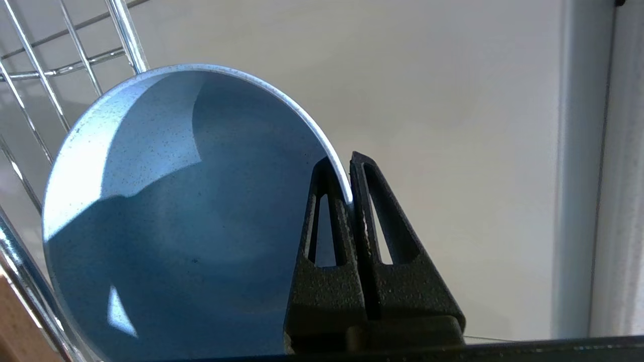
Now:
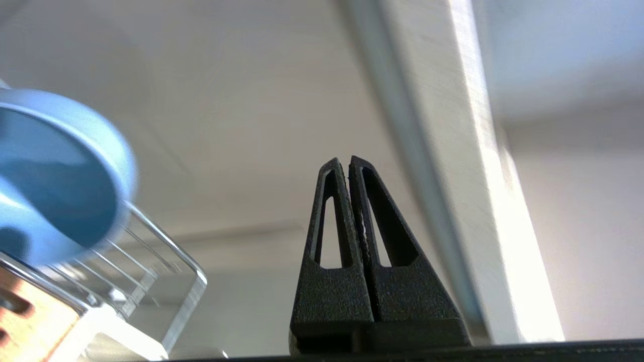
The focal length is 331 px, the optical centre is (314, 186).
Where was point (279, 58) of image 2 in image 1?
[463, 135]
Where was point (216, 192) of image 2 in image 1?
hidden
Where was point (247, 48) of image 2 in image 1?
[427, 115]
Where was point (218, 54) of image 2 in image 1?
[384, 113]
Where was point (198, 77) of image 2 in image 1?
[343, 132]
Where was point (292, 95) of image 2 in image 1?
[454, 182]
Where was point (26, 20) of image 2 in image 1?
[175, 27]
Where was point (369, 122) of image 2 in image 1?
[542, 239]
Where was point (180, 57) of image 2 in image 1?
[334, 105]
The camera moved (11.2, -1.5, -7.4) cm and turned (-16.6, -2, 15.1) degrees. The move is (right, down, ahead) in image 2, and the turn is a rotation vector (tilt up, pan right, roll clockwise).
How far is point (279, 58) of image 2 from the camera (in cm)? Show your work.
In image 1: (463, 135)
Lens distortion: small
With the camera's turn undone = (463, 135) rotated by (16.6, 2, -15.1) degrees = (460, -17)
Shift in x = 460 - 279 = 181 px
Pixels from centre = 460 - 314 = 146 px
Depth = (focal length × move right - pixels from centre × move ahead) / shift = (331 × 11.2 - 146 × (-7.4)) / 181 = (3707.2 - (-1080.4)) / 181 = 4787.6 / 181 = 26.5 cm
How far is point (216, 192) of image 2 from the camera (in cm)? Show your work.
In image 1: hidden, so can't triangulate
Depth by eye ≈ 42.0 cm
